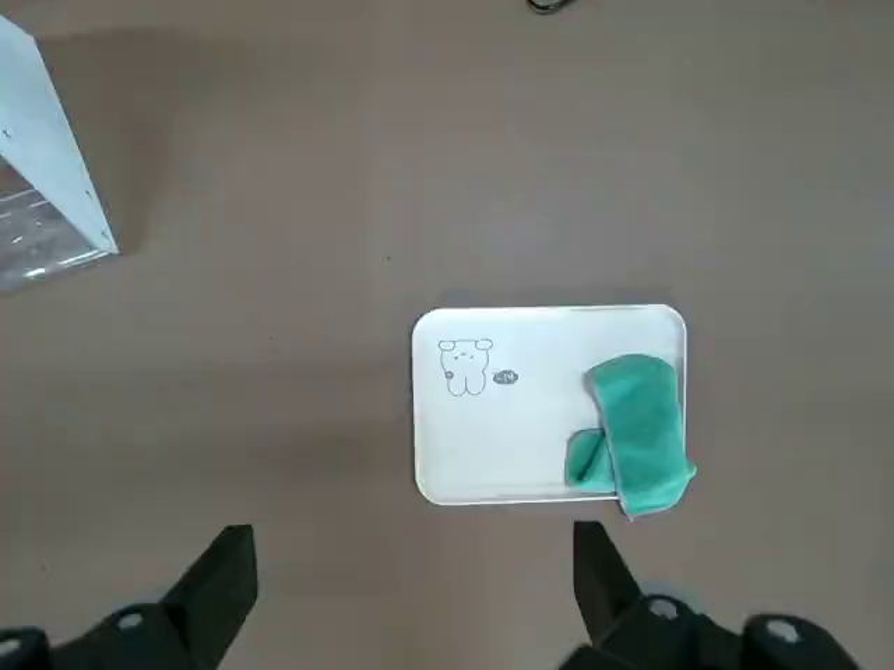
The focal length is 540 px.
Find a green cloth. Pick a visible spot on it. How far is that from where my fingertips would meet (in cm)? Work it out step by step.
Where the fingertips would meet: at (419, 526), depth ≈ 15.6 cm
Green cloth: at (636, 434), depth ≈ 58.6 cm
Ahead = object depth - fingertip depth = 58.6 - 15.6 = 43.0 cm
Right of the fingertips ≈ 21.2 cm
Down from the fingertips ≈ 5.1 cm
Distance = √(ahead² + right² + down²) = √(43.0² + 21.2² + 5.1²) = 48.2 cm
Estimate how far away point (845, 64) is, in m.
0.598
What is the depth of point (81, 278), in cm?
58.2
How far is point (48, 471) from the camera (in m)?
0.593
